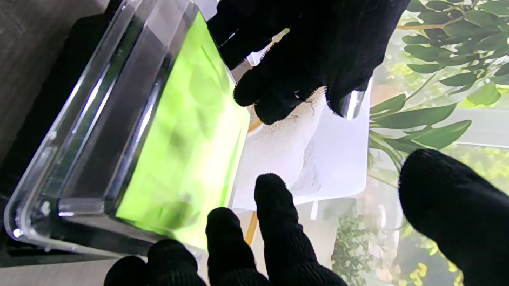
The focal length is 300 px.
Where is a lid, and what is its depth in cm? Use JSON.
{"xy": [127, 179], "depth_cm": 11.9}
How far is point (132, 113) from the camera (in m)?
0.123
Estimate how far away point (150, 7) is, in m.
0.144
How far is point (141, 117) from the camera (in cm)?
12.6
